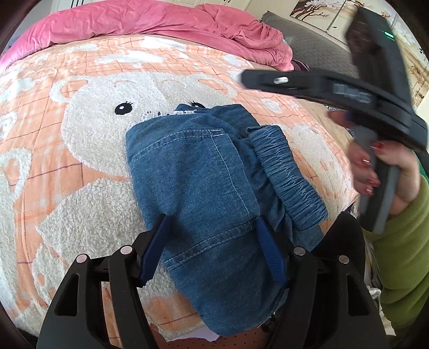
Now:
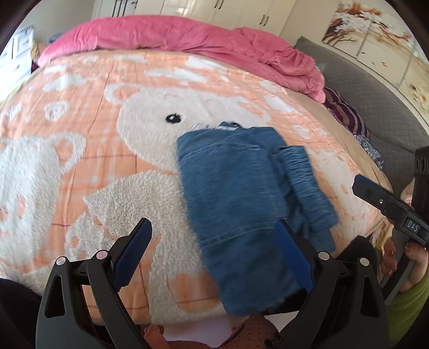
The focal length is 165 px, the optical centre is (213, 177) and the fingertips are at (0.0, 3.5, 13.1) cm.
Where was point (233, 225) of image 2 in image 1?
[198, 239]
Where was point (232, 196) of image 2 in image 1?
[194, 203]
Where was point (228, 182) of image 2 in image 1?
[188, 186]
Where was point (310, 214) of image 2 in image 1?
[294, 211]
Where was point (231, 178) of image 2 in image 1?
[191, 179]
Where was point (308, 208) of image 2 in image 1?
[291, 204]
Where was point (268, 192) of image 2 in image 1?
[235, 190]
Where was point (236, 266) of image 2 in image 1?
[208, 288]
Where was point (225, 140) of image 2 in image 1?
[181, 128]
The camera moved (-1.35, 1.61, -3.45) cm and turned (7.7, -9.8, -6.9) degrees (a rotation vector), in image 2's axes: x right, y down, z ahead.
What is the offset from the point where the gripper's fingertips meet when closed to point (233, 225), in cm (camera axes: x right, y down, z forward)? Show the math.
In image 1: (198, 239)
Lens distortion: small
With the camera's turn undone = (198, 239) rotated by (-7.7, 9.8, 6.9) degrees = (217, 265)
Shift in y = 265 - 225 = 40 px
Pixels from centre = 265 - 177 = 88 px
Depth = (focal length * move down - pixels from centre * move ahead) / shift = (165 * 1.61 - 88 * (-3.45)) / 40 = (265.65 - (-303.6)) / 40 = 569.25 / 40 = 14.2 cm
Right of the camera ~ 1.8 cm
Down from the camera ~ 4.3 cm
From the fingertips = (right, down, depth) - fingertips = (1.8, 4.3, 14.2) - (0.0, 3.5, 13.1) = (1.8, 0.8, 1.1) cm
Would the fingertips close on that exact spot? maybe
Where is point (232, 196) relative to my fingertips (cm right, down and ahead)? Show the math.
In image 1: (194, 203)
Lens distortion: small
With the camera's turn undone = (194, 203) rotated by (-7.7, 9.8, 6.9) degrees = (218, 225)
Shift in y = 225 - 196 = 29 px
Pixels from centre = 225 - 177 = 48 px
Depth = (focal length * move down - pixels from centre * move ahead) / shift = (165 * 1.61 - 48 * (-3.45)) / 29 = (265.65 - (-165.6)) / 29 = 431.25 / 29 = 14.9 cm
Right of the camera = (x - centre x) * depth / focal length = (232 - 213) * 14.9 / 165 = 1.7 cm
Down from the camera = (y - centre y) * depth / focal length = (196 - 177) * 14.9 / 165 = 1.7 cm
From the fingertips = (right, down, depth) - fingertips = (1.7, 1.7, 14.9) - (0.0, 3.5, 13.1) = (1.7, -1.8, 1.8) cm
Would the fingertips close on that exact spot? no
